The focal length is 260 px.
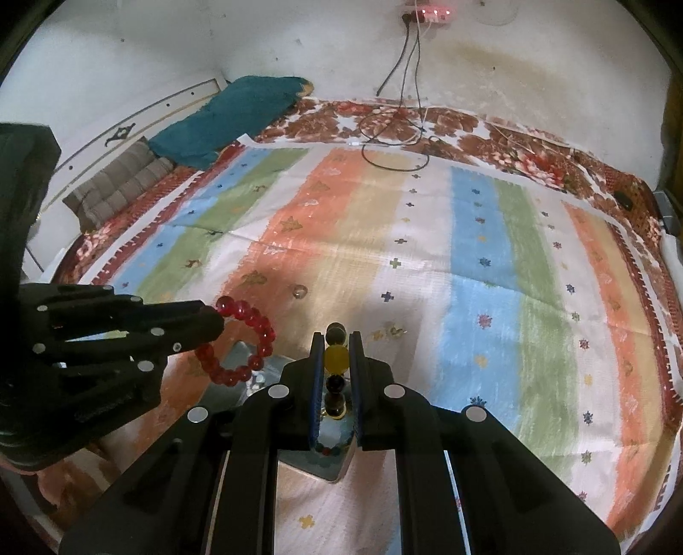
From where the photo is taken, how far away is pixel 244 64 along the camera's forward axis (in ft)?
2.748

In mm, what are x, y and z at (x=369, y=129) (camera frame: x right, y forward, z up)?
(89, 712, 463)

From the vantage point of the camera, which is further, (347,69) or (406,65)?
(347,69)

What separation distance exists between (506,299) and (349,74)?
956 millimetres

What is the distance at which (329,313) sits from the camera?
0.328 m

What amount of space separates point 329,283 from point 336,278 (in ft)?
0.038

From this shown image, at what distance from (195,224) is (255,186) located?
162 mm

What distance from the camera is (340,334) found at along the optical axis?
0.131m

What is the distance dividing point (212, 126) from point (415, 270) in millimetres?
791

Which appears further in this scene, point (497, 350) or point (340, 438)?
point (497, 350)

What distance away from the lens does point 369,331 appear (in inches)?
12.17

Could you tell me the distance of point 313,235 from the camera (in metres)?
0.422

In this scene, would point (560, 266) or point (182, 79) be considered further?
point (182, 79)

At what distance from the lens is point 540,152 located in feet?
1.950

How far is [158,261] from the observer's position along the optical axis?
0.410m

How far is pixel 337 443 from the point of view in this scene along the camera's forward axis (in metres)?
0.220

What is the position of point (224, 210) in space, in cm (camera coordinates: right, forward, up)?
(-24.0, 49.3, 14.2)
